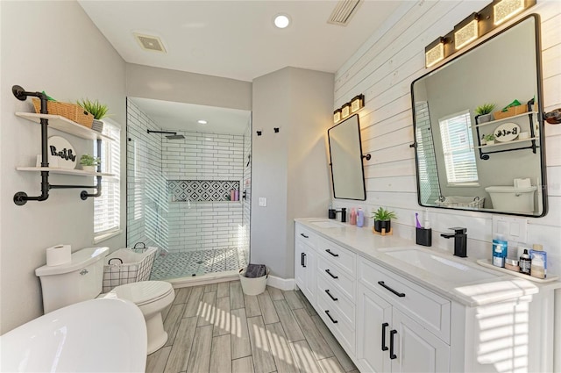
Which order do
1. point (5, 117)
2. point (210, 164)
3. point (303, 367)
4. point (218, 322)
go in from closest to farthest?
point (5, 117) < point (303, 367) < point (218, 322) < point (210, 164)

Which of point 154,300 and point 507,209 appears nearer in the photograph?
point 507,209

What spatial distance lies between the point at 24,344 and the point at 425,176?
246cm

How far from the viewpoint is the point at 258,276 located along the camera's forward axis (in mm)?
2748

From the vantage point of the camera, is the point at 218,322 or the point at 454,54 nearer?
the point at 454,54

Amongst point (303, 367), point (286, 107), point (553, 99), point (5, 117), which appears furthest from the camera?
point (286, 107)

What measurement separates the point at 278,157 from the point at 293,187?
0.43 m

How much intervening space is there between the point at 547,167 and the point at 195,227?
4491 millimetres

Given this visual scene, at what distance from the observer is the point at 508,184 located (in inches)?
45.4

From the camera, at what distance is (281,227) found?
9.30ft

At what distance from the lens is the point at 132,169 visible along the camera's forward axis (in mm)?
2982

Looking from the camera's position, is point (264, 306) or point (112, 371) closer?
point (112, 371)

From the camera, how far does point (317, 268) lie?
2152 millimetres

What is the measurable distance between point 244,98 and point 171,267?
2.71 m

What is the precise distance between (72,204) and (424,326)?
2.54m

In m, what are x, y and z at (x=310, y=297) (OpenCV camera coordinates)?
(0.31, 1.15, 2.29)

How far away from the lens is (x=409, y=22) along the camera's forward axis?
1.78m

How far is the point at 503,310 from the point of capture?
2.90ft

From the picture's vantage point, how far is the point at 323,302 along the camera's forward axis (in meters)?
2.01

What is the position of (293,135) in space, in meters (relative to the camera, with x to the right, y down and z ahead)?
(0.16, -0.64, 2.81)

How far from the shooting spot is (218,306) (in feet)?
7.97

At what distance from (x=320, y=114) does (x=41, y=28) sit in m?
2.59

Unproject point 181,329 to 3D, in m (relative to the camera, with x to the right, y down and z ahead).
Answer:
(-0.91, 1.31, 2.04)
